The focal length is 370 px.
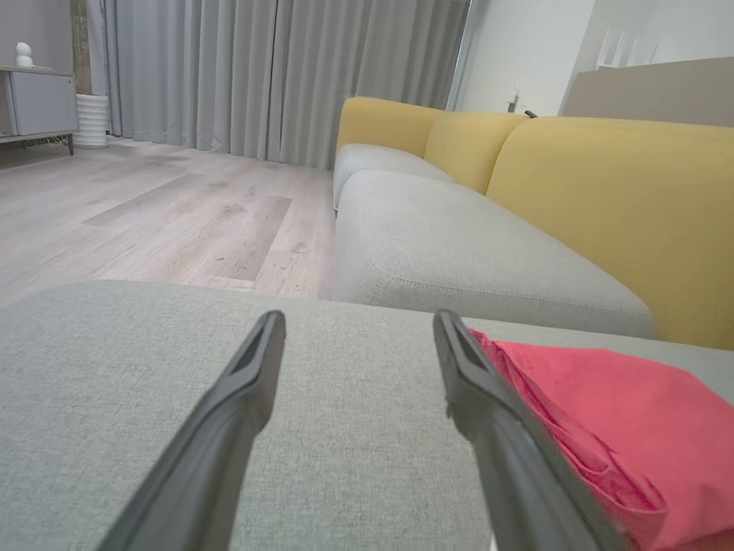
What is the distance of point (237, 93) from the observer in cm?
324.1

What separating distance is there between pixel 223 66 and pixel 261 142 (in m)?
0.66

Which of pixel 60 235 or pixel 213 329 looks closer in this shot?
pixel 213 329

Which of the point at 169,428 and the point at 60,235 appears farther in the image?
the point at 60,235

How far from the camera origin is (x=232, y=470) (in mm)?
66

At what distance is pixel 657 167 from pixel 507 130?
86.6 centimetres

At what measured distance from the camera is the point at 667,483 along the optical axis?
0.17 metres

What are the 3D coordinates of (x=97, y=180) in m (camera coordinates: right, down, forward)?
(-1.420, -0.500, 1.913)

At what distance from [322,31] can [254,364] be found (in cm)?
366.9

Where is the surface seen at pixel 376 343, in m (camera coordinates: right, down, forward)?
(0.008, 0.061, 0.329)

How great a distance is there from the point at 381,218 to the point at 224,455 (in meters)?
0.81

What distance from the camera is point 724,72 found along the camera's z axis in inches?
38.51

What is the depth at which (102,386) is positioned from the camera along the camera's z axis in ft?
0.76

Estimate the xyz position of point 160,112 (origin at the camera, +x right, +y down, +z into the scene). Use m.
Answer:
(-1.812, -1.433, 3.232)

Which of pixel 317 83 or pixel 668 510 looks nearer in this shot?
pixel 668 510

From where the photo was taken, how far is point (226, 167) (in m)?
2.83

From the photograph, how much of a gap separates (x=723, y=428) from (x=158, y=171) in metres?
2.75

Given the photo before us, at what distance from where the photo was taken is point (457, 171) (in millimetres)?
1948

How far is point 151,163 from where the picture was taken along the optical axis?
2.52 meters

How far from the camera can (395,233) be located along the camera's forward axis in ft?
2.44

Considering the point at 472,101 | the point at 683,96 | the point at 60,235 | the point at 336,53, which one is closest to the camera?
the point at 683,96

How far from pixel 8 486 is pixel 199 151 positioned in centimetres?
354.4

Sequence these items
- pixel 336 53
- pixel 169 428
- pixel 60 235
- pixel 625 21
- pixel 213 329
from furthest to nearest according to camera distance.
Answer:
pixel 336 53, pixel 625 21, pixel 60 235, pixel 213 329, pixel 169 428
